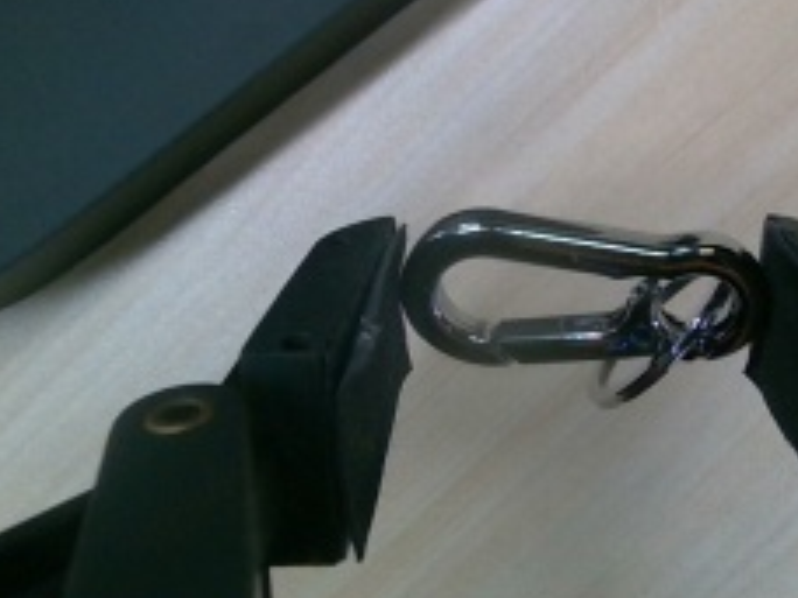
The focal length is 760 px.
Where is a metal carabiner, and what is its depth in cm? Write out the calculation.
Location: (635, 330)
Edge pixels: (403, 281), (761, 322)
Size in pixels = √((761 − 403)² + (322 − 281)²) = 360 px
Real size ≈ 4.6 cm
Depth = focal length × real size / size in pixels = 760 × 4.6 / 360 = 9.7 cm
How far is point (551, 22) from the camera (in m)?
0.172
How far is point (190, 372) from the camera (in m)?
0.163
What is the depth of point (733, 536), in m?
0.174
